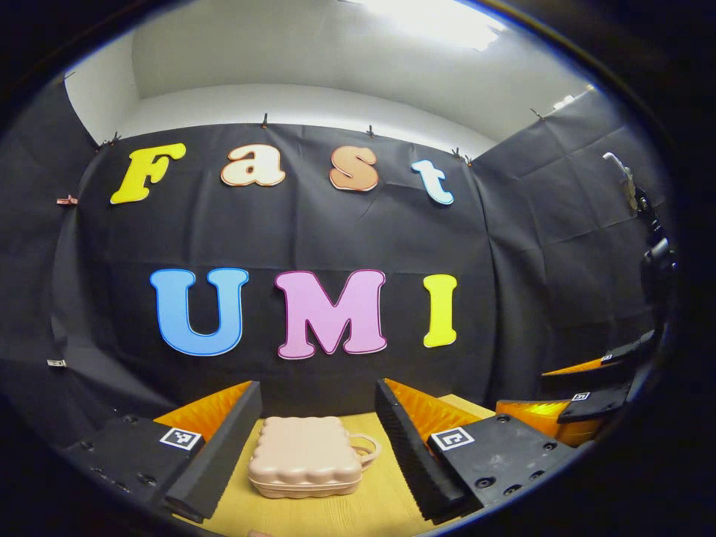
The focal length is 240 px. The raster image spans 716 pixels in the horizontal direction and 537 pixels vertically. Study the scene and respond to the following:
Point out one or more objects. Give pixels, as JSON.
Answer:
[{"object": "small pale pink suitcase", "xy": [306, 466]}, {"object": "wooden table", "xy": [380, 507]}]

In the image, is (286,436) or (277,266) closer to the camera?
(286,436)

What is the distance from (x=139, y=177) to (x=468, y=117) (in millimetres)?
3449

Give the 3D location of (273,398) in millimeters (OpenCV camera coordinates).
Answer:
(-265, 497, 650)

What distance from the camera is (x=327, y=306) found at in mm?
724

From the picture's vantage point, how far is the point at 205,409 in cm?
8.3

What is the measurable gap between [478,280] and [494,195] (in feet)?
1.65

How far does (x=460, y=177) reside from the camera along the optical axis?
109.1cm

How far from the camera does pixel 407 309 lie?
79.9cm

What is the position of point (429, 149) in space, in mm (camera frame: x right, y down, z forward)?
(410, -712, 1091)

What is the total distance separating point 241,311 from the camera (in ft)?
2.10

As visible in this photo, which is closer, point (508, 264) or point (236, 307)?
point (236, 307)

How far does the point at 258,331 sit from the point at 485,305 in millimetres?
895

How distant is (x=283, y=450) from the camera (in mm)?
351

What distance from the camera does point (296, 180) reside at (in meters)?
0.79

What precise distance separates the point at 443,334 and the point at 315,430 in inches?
22.98

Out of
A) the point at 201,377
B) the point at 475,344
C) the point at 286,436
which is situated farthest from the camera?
the point at 475,344

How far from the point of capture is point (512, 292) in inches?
34.71
